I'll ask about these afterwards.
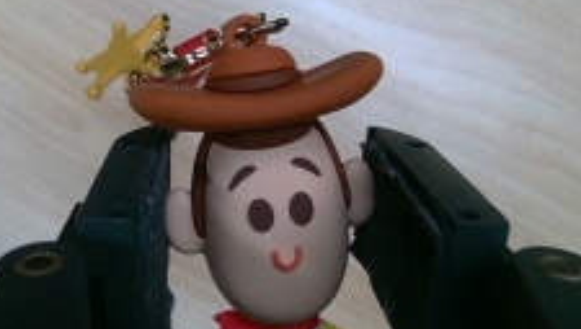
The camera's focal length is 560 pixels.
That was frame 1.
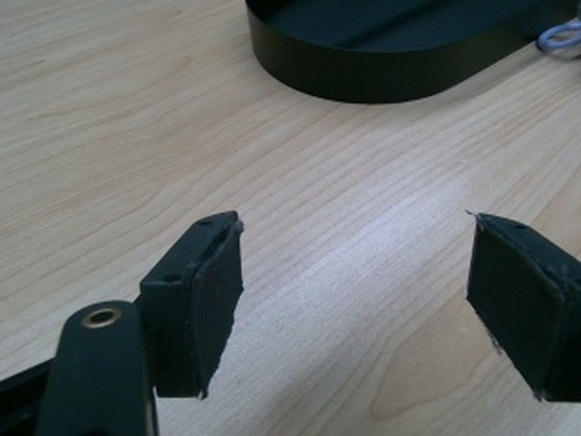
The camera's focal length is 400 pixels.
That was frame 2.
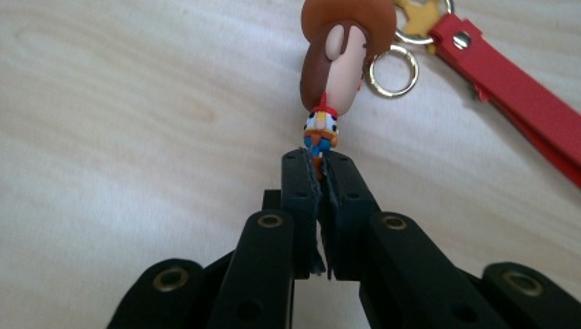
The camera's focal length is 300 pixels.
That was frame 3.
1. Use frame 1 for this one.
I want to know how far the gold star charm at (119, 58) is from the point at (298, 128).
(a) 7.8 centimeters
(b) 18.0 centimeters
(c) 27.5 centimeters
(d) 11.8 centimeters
b
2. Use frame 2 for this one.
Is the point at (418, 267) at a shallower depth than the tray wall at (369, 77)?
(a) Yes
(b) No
a
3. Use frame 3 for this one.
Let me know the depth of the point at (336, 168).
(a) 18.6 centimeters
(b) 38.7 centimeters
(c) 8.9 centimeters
c
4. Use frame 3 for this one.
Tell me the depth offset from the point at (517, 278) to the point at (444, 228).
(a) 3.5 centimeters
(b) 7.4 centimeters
b
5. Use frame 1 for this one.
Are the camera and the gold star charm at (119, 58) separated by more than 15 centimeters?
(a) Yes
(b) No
a
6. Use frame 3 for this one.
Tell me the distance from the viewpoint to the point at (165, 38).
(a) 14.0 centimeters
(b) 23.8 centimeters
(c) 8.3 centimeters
a
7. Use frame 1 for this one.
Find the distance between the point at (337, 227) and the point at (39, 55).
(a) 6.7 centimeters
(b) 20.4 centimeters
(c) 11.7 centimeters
b
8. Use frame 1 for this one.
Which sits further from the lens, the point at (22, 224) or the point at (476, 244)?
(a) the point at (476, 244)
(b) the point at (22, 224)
b
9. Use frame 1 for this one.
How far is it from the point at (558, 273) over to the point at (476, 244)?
1.0 centimeters.
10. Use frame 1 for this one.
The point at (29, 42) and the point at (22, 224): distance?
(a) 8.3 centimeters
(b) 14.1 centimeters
a
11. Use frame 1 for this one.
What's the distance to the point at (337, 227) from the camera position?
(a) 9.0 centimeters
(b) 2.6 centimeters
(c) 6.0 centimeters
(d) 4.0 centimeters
a
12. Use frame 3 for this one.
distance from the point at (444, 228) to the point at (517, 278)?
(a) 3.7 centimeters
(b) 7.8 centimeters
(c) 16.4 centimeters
b
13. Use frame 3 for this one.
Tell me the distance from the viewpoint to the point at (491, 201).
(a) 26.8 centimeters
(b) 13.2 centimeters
b
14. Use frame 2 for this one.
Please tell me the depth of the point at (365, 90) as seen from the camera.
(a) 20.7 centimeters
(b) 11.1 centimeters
a
